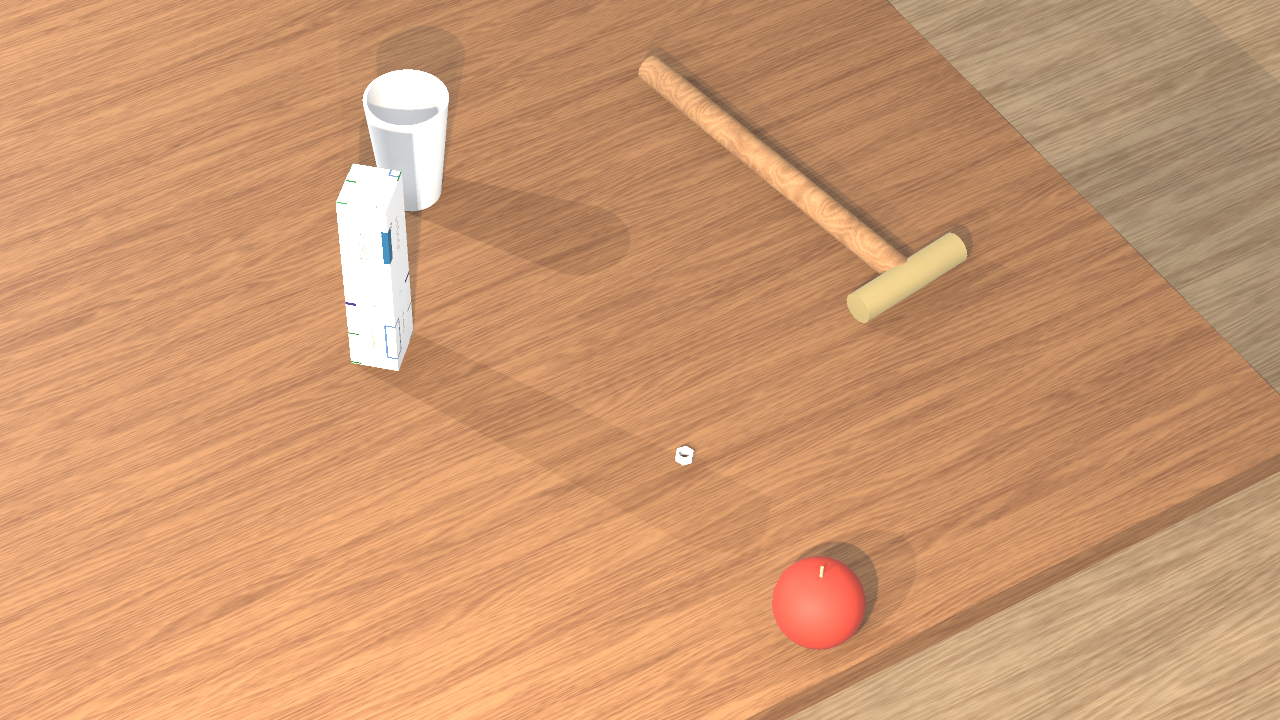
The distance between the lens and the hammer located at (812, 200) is 241 centimetres.
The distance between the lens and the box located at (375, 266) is 222 centimetres.
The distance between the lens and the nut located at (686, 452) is 225 centimetres.
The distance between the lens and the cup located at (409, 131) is 235 centimetres.
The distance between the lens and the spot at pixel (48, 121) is 250 centimetres.
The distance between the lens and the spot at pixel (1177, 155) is 341 centimetres.
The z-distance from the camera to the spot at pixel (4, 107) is 251 centimetres.
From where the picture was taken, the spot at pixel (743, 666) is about 211 centimetres away.
